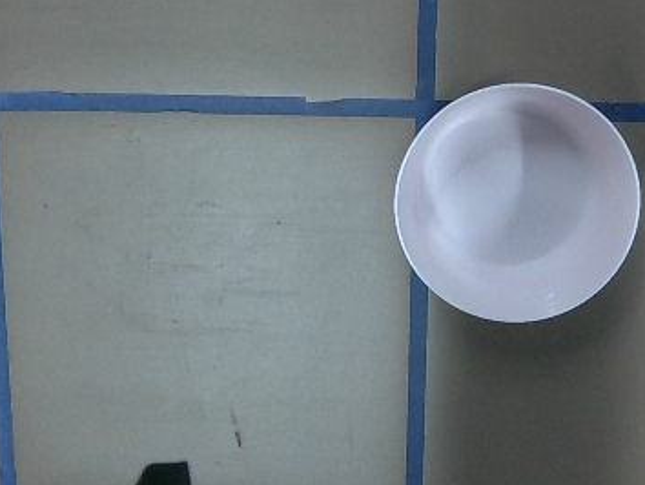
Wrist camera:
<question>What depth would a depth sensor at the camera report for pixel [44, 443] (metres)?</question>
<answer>Its depth is about 0.519 m.</answer>
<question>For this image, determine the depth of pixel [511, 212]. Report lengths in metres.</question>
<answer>Approximately 0.448 m.</answer>
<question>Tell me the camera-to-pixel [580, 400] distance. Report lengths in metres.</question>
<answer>Roughly 0.475 m.</answer>
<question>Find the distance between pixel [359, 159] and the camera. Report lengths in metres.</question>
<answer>Roughly 0.453 m from the viewpoint.</answer>
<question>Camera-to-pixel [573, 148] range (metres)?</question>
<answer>About 0.431 m.</answer>
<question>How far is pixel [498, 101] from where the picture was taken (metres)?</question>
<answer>About 0.421 m from the camera.</answer>
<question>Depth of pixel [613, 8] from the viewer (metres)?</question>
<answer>I'd say 0.417 m.</answer>
